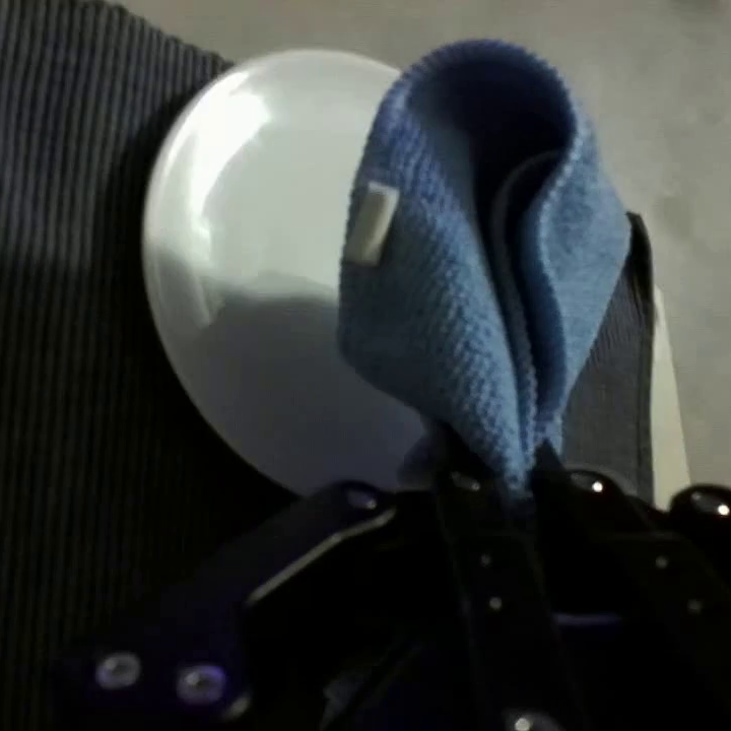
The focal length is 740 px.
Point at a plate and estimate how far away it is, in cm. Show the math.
Location: (249, 189)
Edges: (263, 57), (293, 489)
Apparent size = √((293 - 263)² + (489 - 57)²) = 433 px
Physical size ≈ 11.7 cm
Depth = focal length · physical size / apparent size = 740 · 11.7 / 433 = 20.0 cm
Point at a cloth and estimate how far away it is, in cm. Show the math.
Location: (470, 316)
Edges: (422, 412), (543, 62)
Apparent size = √((543 - 422)² + (412 - 62)²) = 370 px
Physical size ≈ 6.7 cm
Depth = focal length · physical size / apparent size = 740 · 6.7 / 370 = 13.4 cm
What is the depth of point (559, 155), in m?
0.137
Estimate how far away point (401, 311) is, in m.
0.139
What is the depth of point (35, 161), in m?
0.181
